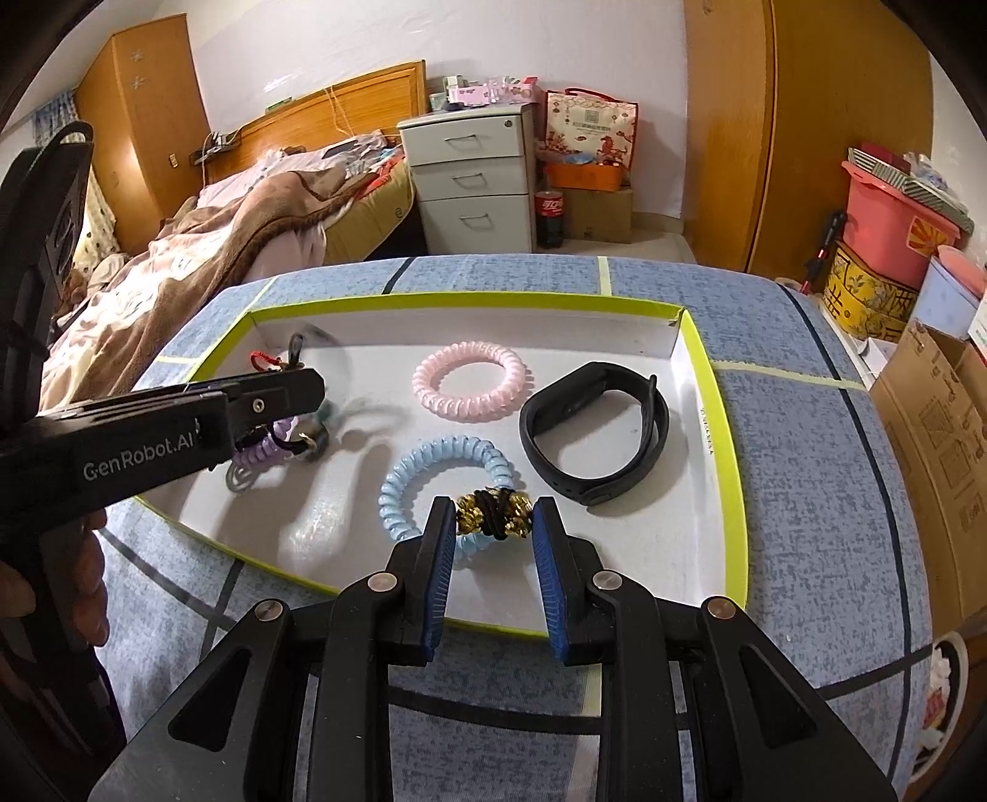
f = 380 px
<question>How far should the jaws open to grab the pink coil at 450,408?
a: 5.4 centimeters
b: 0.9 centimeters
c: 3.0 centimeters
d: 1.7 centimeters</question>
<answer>a</answer>
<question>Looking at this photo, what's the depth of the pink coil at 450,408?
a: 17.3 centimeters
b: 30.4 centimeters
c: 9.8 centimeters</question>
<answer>a</answer>
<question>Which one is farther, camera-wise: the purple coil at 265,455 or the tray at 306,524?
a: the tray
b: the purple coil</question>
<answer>b</answer>
